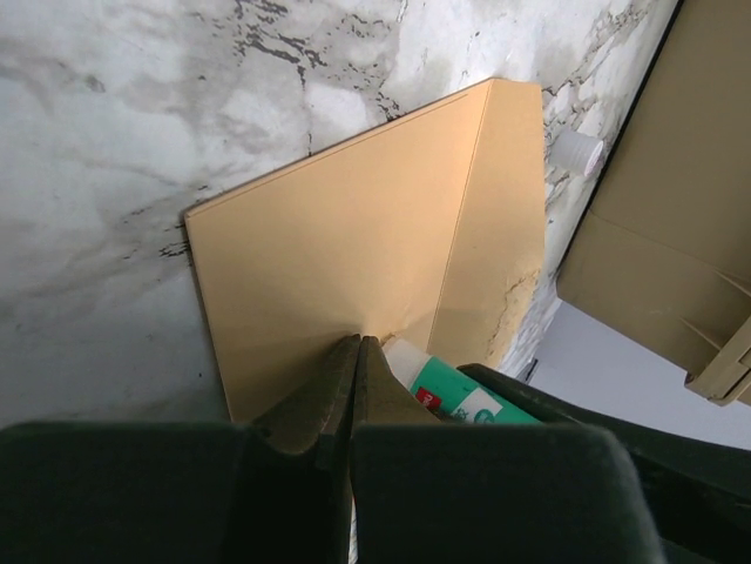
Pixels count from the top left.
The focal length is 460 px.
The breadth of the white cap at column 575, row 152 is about 1.0 in.
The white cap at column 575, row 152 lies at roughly 9.4 in from the camera.
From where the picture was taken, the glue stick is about 6.3 in away.
